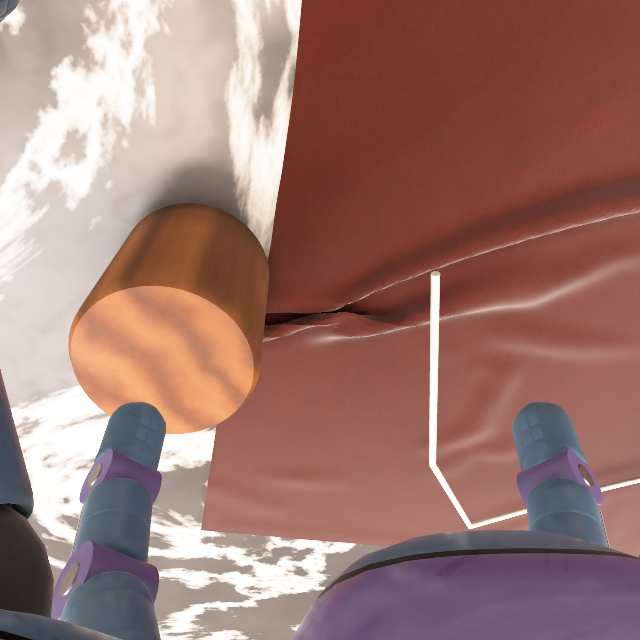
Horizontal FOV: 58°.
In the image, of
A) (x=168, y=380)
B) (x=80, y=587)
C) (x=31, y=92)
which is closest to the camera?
(x=80, y=587)

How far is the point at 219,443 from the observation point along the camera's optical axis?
456 mm

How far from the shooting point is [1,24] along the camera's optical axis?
0.30 metres

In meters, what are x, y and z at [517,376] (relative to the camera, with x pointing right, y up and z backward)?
(0.149, -0.043, -0.434)

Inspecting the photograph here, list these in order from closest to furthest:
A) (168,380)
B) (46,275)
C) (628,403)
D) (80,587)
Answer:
(80,587)
(168,380)
(46,275)
(628,403)

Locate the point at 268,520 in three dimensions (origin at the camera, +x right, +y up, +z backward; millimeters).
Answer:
(-45, -177, -506)

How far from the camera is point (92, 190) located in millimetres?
348

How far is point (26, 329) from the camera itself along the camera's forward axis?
0.40m

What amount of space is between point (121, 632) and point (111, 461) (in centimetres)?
6.7

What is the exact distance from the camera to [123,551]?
166 millimetres

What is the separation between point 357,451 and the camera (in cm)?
46.9

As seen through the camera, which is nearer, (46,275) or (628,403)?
(46,275)

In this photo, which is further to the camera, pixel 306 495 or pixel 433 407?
pixel 306 495

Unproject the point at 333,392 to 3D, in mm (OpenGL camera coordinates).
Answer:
(10, -55, -436)

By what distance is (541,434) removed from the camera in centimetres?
20.2

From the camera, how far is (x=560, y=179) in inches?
14.05

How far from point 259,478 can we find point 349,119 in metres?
0.30

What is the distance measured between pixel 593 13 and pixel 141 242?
273 millimetres

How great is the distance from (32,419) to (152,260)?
23.2 centimetres

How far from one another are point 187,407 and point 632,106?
1.007ft

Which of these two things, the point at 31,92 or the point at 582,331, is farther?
the point at 582,331

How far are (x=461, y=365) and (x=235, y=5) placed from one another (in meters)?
0.28

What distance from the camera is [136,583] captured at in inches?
6.03
